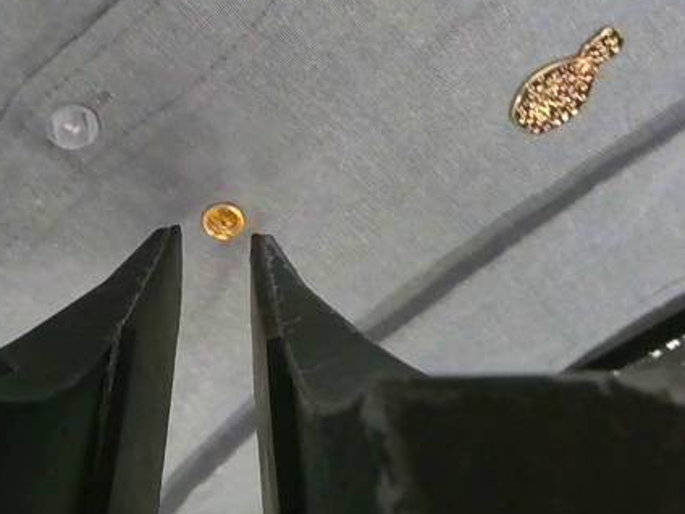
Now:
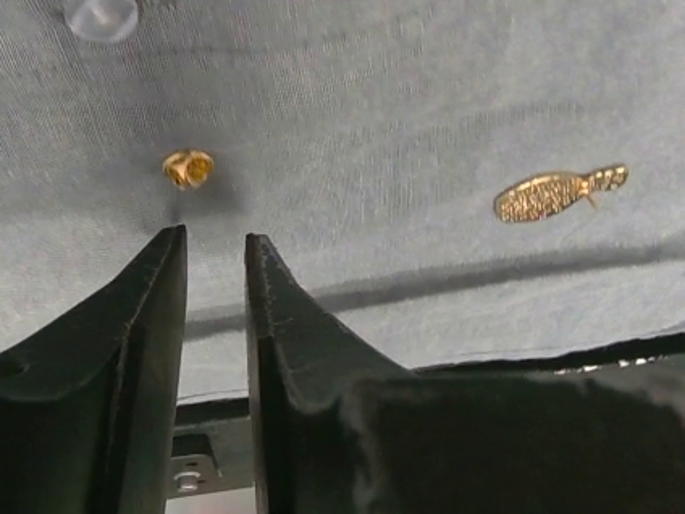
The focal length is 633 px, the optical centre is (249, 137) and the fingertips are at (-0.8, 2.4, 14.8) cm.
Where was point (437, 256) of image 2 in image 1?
[507, 195]
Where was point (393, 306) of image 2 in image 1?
[499, 262]
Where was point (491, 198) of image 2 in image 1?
[503, 118]
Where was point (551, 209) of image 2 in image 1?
[574, 100]
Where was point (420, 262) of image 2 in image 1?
[498, 208]
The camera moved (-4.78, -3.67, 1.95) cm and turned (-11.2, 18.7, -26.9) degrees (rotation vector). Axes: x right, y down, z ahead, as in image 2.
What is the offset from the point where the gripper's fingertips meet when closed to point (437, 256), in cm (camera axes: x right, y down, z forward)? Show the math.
Same point in image 1: (507, 195)
Lens distortion: small
Corrected for the turn = (507, 195) rotated by (11.2, -18.7, 26.9) degrees = (271, 131)
Shift in x = 271 - 437 = -166 px
Pixels from centre = 271 - 249 = 22 px
Depth = (focal length * move right - pixels from centre * move ahead) / shift = (633 * (-4.78) - 22 * 1.95) / (-166) = (-3025.74 - 42.9) / (-166) = -3068.64 / (-166) = 18.5 cm
Right of the camera = (x - centre x) * depth / focal length = (437 - 249) * 18.5 / 633 = 5.5 cm
Down from the camera = (y - centre y) * depth / focal length = (256 - 137) * 18.5 / 633 = 3.5 cm
Offset = (right, down, depth) - fingertips = (5.5, 3.5, 18.5) - (-0.8, 2.4, 14.8) = (6.3, 1.1, 3.7) cm
If I closed now, would that point be between the fingertips? no
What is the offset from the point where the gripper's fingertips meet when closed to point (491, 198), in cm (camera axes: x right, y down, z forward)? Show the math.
Same point in image 1: (503, 118)
Lens distortion: small
Corrected for the turn = (503, 118) rotated by (11.2, -18.7, 26.9) degrees = (302, 66)
Shift in x = 302 - 491 = -189 px
Pixels from centre = 302 - 249 = 53 px
Depth = (focal length * move right - pixels from centre * move ahead) / shift = (633 * (-4.78) - 53 * 1.95) / (-189) = (-3025.74 - 103.35) / (-189) = -3129.09 / (-189) = 16.6 cm
Right of the camera = (x - centre x) * depth / focal length = (491 - 249) * 16.6 / 633 = 6.3 cm
Down from the camera = (y - centre y) * depth / focal length = (198 - 137) * 16.6 / 633 = 1.6 cm
Offset = (right, down, depth) - fingertips = (6.3, 1.6, 16.6) - (-0.8, 2.4, 14.8) = (7.1, -0.8, 1.8) cm
If I closed now, would that point be between the fingertips? no
